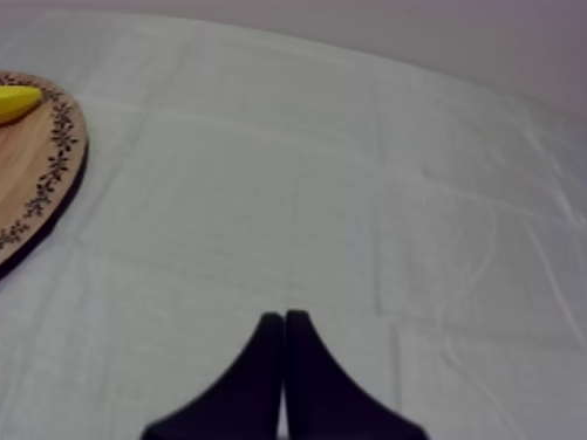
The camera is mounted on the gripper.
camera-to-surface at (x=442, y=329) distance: 328 millimeters
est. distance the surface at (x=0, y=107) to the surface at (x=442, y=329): 417 millimeters
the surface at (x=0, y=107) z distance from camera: 336 millimeters
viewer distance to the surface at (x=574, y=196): 498 millimeters
